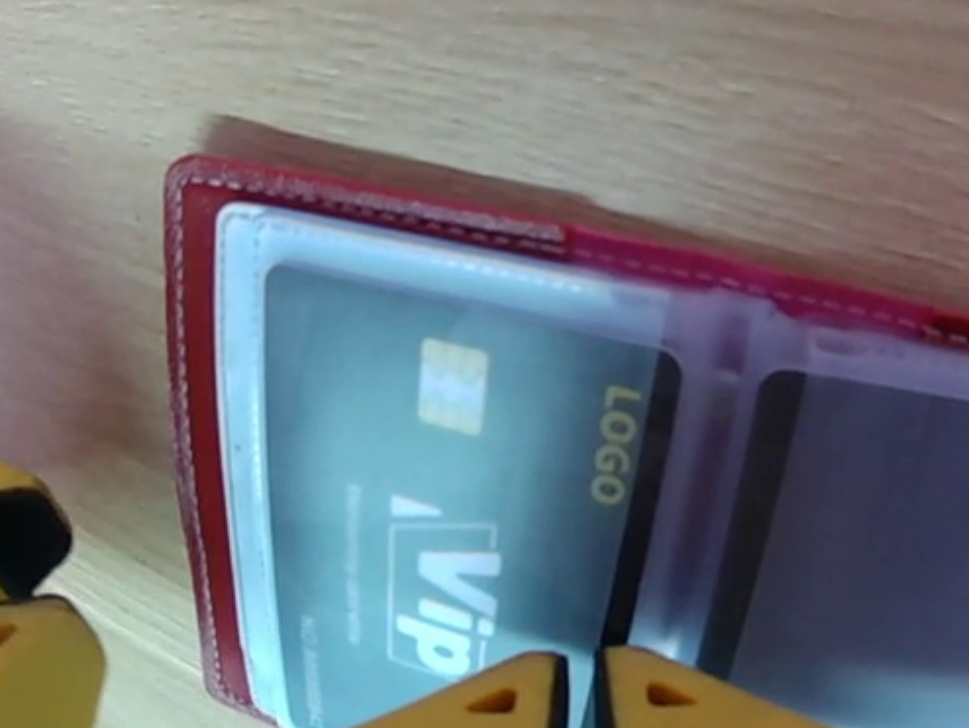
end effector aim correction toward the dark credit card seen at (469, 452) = Left by 15 mm, then up by 19 mm
